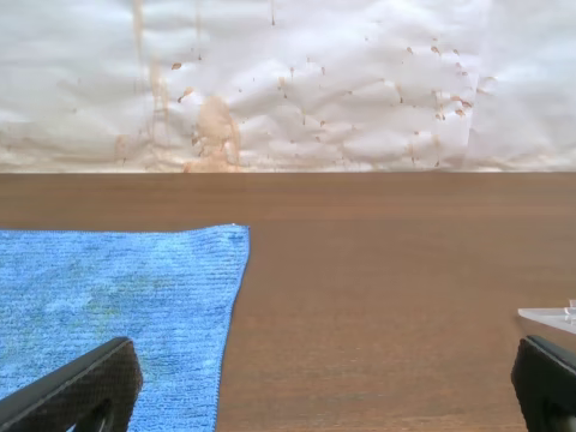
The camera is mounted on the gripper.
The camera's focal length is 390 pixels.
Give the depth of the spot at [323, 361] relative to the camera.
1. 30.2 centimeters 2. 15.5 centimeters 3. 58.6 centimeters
1
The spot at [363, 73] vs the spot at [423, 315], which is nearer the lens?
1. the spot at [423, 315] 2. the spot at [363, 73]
1
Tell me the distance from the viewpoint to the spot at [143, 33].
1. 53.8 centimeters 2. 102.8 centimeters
1
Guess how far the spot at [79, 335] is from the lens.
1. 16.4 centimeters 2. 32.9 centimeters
2
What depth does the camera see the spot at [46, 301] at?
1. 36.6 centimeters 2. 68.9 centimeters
1
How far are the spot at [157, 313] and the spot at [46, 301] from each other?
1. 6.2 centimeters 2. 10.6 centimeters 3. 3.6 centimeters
2
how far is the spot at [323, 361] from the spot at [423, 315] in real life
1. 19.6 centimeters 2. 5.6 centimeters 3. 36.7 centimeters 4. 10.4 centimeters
4
